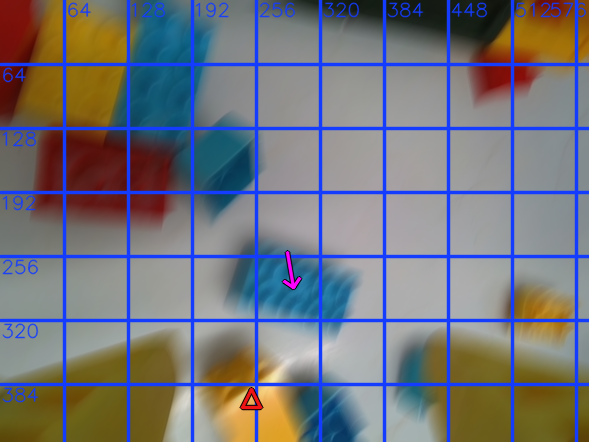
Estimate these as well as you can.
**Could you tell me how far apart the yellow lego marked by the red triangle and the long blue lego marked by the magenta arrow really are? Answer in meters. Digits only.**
0.055

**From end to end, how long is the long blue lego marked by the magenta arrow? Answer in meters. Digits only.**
0.066

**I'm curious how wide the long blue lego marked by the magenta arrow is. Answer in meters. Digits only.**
0.031

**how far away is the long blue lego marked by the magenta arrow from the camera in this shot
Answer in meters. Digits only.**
0.188

